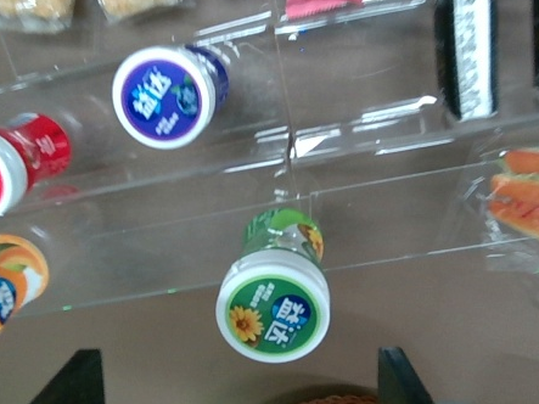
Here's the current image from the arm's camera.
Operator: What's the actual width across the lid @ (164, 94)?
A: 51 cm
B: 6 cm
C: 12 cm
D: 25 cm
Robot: B: 6 cm
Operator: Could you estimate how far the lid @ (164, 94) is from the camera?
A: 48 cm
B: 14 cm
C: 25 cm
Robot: C: 25 cm
